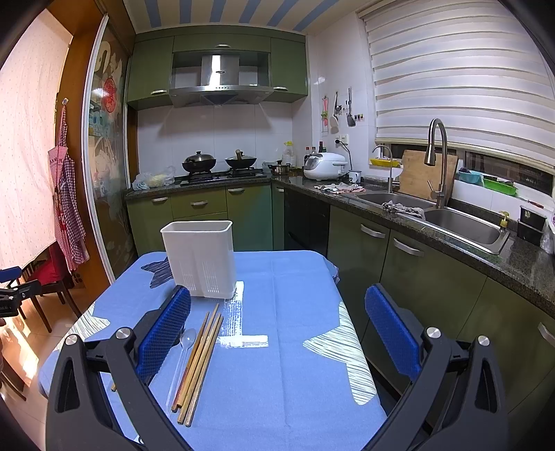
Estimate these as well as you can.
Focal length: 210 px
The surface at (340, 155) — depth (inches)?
62.0 inches
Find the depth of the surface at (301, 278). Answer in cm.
50.9 centimetres
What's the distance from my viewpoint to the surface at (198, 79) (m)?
1.760 metres
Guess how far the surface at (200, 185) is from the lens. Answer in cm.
163.7 centimetres
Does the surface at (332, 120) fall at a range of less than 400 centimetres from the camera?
yep
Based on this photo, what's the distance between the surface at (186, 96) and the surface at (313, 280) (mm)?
1894 millimetres
